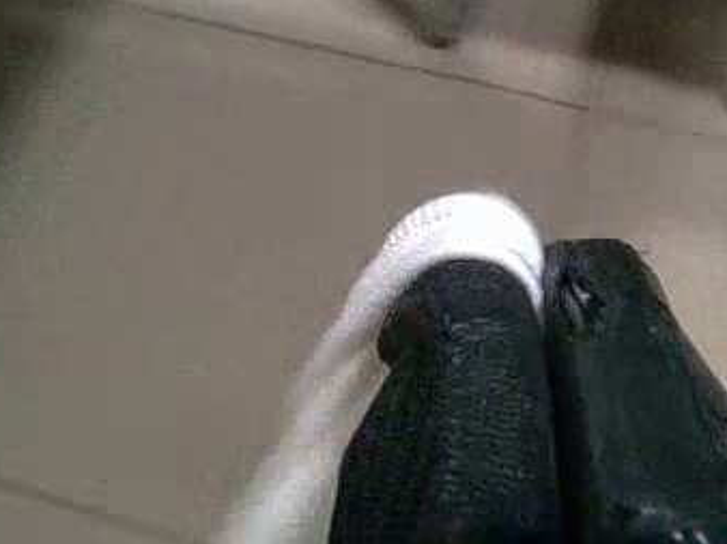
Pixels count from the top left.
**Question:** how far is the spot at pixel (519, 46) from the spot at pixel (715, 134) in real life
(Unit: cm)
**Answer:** 24.1 centimetres

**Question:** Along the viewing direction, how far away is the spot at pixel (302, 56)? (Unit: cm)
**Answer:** 99.9 centimetres

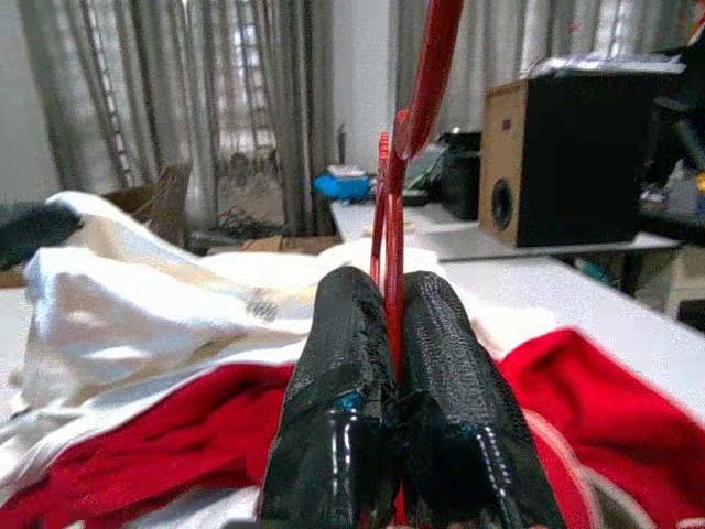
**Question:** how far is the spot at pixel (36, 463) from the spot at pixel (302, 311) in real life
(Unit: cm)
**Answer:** 16.1 centimetres

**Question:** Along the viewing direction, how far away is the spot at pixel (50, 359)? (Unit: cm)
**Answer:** 27.1 centimetres

